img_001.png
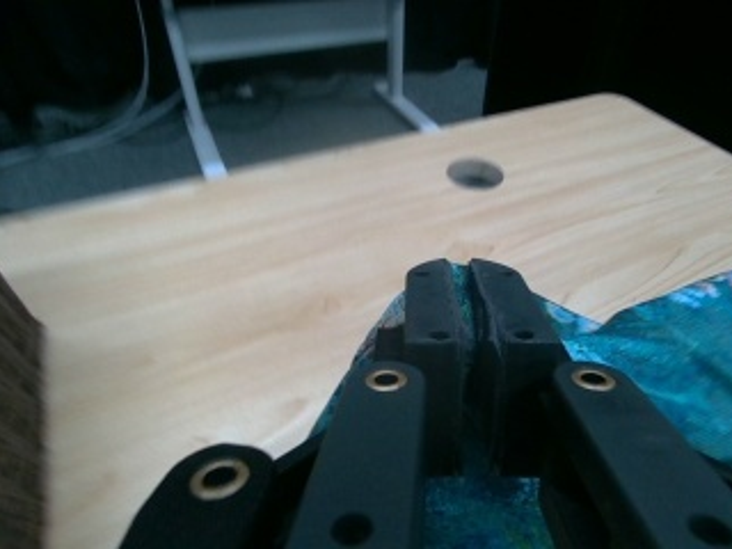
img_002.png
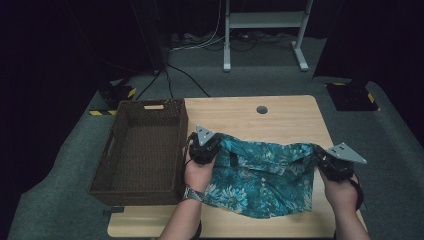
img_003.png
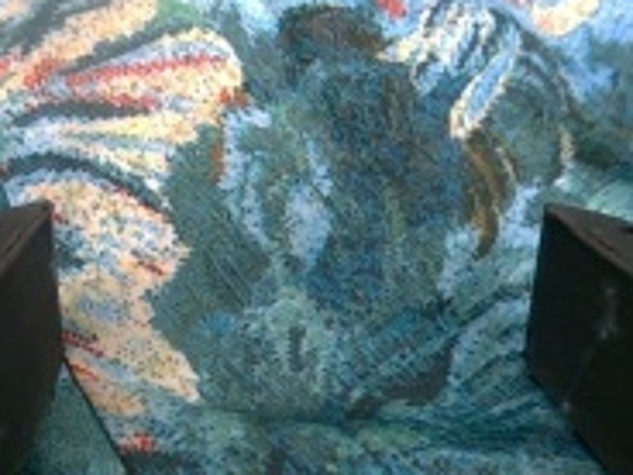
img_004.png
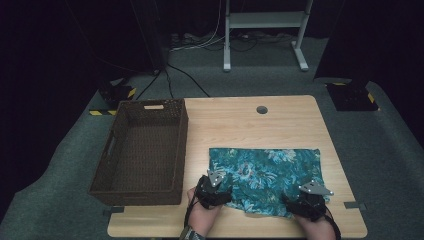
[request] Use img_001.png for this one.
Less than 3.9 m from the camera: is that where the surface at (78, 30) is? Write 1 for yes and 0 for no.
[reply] 1
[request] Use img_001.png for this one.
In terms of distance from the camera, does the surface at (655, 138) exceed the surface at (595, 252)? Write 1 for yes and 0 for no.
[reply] 1
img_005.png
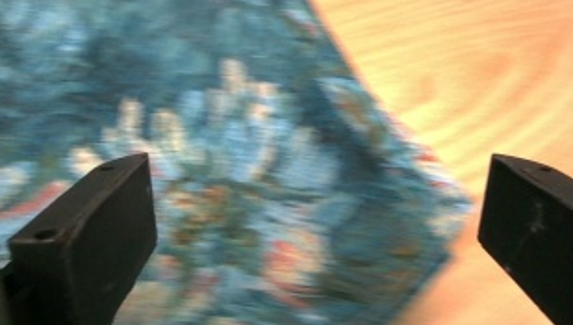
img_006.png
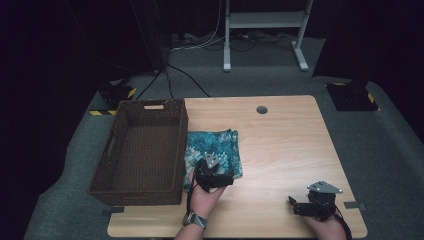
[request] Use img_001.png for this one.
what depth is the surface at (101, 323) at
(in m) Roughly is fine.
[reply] 0.31 m.
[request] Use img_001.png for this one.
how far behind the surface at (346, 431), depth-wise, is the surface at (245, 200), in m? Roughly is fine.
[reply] 0.34 m.
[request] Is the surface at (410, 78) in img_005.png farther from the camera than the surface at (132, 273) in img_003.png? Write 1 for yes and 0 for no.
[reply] 1
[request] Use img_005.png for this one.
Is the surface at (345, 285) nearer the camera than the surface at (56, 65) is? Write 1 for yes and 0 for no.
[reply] 1
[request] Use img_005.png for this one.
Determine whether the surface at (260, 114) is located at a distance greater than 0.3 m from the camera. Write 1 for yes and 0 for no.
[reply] 0
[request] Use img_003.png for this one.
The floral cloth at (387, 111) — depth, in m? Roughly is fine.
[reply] 0.11 m.
